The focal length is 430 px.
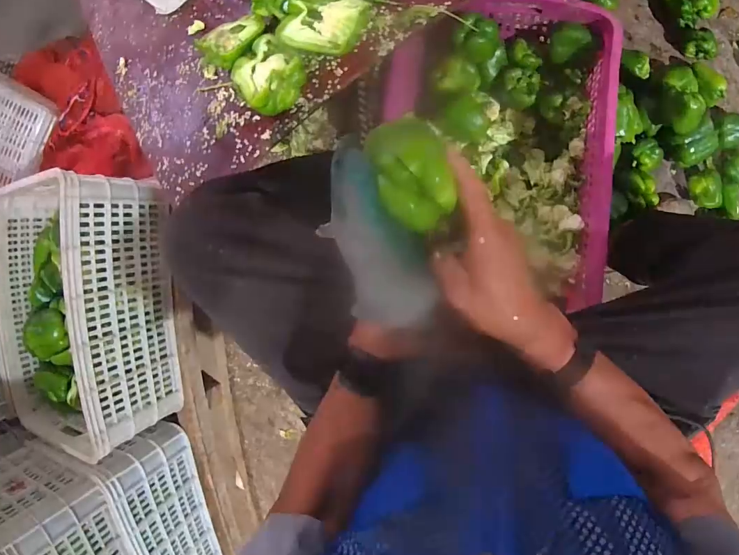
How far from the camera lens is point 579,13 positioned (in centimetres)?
53.7

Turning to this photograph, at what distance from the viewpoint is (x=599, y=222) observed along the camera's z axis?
55.9cm

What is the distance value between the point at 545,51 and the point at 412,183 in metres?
0.548

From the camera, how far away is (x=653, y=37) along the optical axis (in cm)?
73.0

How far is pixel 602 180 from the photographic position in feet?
1.795

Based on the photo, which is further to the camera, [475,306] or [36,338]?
[36,338]

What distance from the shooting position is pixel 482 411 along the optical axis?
36.7 centimetres

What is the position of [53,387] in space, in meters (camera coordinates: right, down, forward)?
(-0.722, 0.238, 0.750)

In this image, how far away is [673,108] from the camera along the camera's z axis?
629mm

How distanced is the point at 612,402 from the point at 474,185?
22.5cm

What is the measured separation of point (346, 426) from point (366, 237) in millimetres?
161

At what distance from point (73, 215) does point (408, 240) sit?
57.7cm

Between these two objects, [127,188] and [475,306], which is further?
[127,188]

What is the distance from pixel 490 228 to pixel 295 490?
0.295m

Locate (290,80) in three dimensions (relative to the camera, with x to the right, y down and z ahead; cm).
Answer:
(-10.6, -25.0, 50.4)

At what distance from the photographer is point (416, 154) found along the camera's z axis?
0.325 meters

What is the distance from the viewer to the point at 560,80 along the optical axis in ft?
2.177

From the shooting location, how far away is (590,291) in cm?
57.5

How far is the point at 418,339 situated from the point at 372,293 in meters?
0.058

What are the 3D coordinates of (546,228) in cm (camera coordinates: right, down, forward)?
(29.2, -8.2, 66.9)
